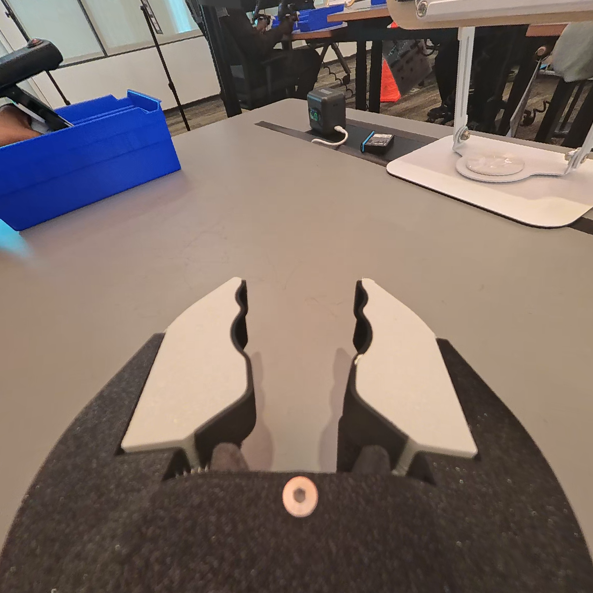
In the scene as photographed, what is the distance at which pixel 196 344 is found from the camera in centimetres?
8.7

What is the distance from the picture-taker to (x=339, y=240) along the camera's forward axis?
0.302m

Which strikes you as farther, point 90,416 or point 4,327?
point 4,327

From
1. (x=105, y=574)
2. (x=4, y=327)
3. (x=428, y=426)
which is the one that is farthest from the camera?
(x=4, y=327)

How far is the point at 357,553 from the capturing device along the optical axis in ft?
0.138

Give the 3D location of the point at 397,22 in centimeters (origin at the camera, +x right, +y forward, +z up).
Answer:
(11.7, 32.6, 31.4)

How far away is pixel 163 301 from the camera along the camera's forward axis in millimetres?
276

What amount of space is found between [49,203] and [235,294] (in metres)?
0.492

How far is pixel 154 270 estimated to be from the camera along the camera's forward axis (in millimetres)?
313

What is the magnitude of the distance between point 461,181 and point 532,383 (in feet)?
0.860

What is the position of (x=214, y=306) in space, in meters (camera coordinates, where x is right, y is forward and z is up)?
(-0.030, 0.104, -0.004)

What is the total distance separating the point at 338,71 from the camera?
4694 millimetres

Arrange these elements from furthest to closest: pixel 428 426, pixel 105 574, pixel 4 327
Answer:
pixel 4 327 → pixel 428 426 → pixel 105 574

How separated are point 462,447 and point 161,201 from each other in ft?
1.575

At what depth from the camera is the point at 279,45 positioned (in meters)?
2.253

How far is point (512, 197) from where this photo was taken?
30.3cm

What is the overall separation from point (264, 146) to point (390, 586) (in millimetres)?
601

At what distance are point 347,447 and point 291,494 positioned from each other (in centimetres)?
12.7

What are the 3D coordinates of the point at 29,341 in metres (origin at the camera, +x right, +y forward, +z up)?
(-0.245, 0.264, -0.042)

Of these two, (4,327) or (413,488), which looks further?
(4,327)

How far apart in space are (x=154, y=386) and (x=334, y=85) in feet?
16.566

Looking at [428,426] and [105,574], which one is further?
[428,426]

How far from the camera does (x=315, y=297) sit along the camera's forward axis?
0.249 meters
